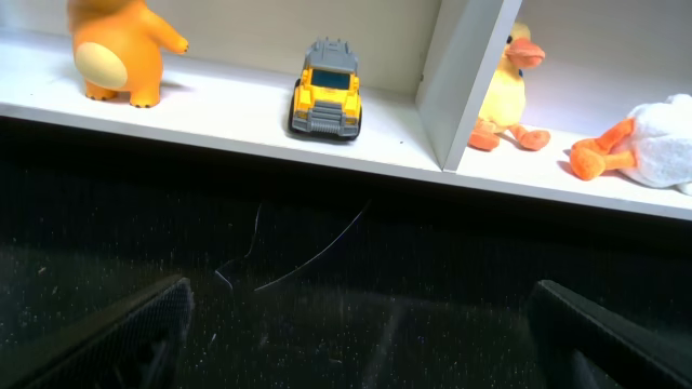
Quick one: depth of the truck located at (328,89)? Report lengths in cm.
30.8 cm
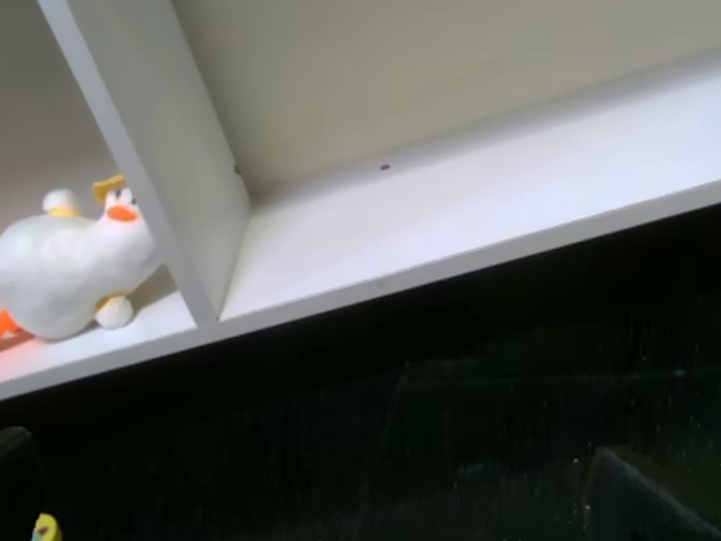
Quick one: depth of the shelf divider located at (138,117)? Report lengths in cm.
27.3 cm
